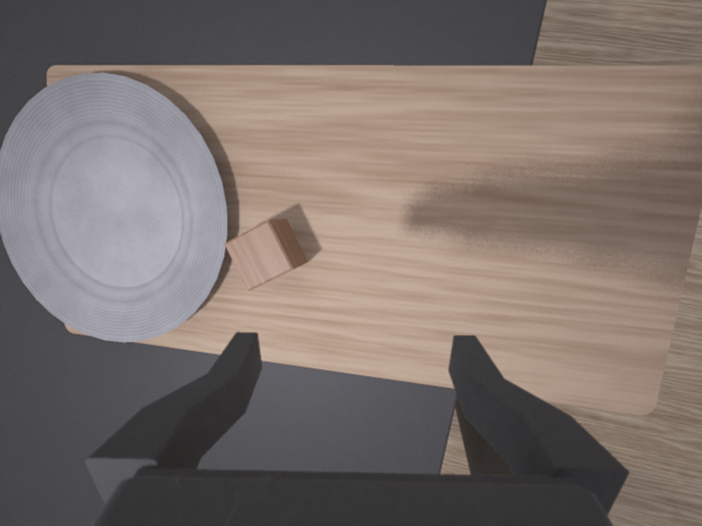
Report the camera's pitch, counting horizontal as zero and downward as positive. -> around 77 degrees
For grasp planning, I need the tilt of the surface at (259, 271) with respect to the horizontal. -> around 0 degrees
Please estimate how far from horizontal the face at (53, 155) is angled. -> around 20 degrees
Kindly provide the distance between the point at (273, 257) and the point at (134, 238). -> around 0.14 meters
